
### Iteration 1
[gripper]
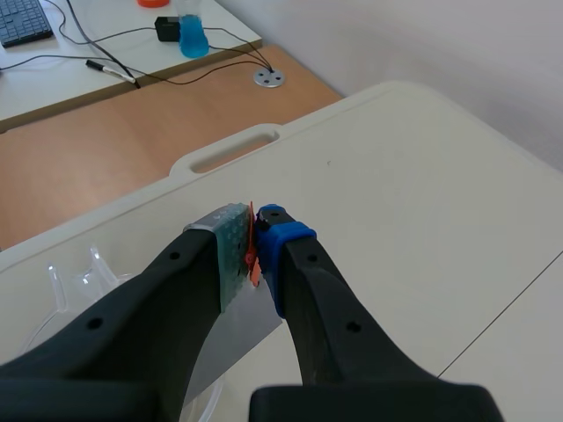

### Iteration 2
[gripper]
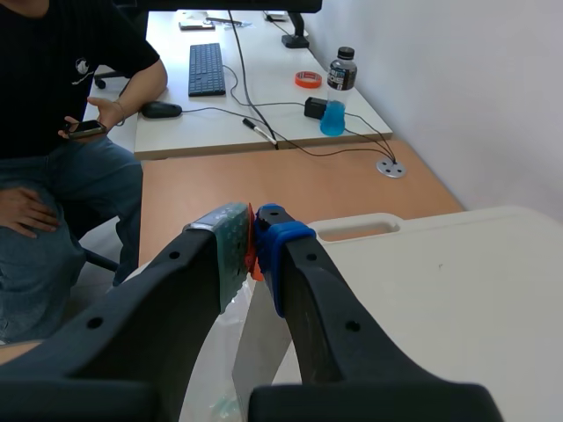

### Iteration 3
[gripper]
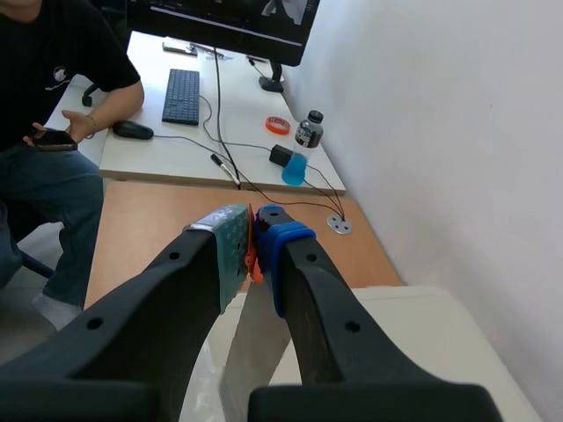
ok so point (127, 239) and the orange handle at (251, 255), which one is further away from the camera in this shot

point (127, 239)

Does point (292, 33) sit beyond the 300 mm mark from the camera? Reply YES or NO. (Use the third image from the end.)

YES

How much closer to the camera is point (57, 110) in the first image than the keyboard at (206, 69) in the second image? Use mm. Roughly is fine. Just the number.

447

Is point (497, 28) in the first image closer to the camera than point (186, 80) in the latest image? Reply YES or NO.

YES

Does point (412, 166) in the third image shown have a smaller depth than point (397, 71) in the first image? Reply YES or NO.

NO

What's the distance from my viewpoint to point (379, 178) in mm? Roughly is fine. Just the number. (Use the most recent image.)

960

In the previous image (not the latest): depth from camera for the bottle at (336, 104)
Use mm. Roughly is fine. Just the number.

894

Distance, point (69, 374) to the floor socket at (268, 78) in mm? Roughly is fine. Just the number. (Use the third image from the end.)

808

